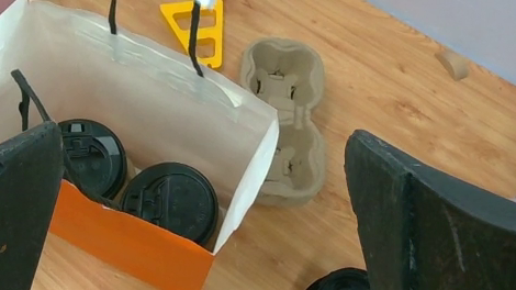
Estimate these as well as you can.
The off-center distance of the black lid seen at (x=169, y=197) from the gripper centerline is 4 centimeters left.
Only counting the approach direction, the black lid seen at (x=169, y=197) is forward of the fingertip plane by 11 centimeters.
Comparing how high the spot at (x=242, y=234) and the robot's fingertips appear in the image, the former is lower.
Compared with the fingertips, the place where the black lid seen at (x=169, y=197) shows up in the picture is lower.
